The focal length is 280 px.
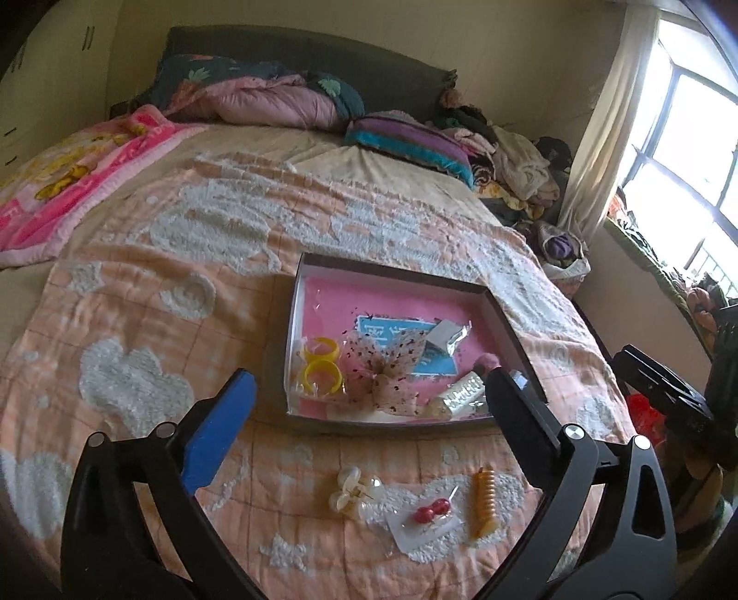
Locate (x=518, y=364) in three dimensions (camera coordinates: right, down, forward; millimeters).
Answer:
(210, 98, 348)

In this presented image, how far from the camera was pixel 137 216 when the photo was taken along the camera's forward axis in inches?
14.22

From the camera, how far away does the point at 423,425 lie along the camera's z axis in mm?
227

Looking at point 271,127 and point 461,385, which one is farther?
point 271,127

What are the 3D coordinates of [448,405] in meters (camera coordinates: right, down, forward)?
(0.074, 0.104, 0.242)

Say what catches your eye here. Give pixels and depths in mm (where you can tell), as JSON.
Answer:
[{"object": "clear card", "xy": [427, 519]}, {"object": "box", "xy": [490, 317], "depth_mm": 426}, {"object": "spotted gauze bow", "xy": [392, 369], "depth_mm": 257}, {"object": "bedspread", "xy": [175, 259], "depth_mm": 305}]

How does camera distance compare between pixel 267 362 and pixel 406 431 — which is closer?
pixel 406 431

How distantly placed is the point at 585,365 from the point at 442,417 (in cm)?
40.8

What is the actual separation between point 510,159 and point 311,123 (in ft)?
4.071

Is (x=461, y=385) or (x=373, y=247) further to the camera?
(x=373, y=247)

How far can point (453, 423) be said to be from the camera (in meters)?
0.236

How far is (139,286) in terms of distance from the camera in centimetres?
26.5

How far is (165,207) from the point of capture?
0.399 metres

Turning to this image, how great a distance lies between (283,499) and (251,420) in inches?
2.97

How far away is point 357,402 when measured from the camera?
25.0 cm

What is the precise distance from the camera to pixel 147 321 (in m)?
0.242

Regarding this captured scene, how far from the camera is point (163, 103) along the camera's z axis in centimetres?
74.6

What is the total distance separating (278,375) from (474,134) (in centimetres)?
175.1
